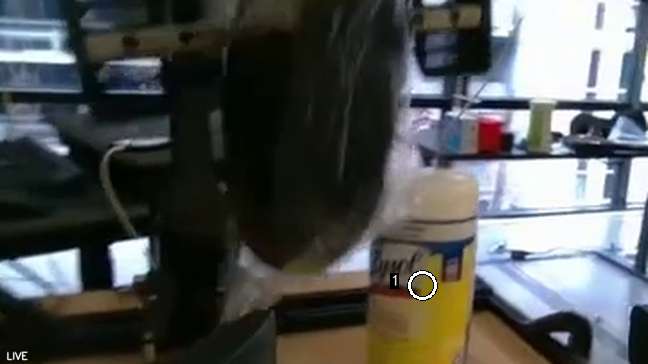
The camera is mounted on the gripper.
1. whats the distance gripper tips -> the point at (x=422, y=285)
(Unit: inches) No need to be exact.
approximately 17 inches
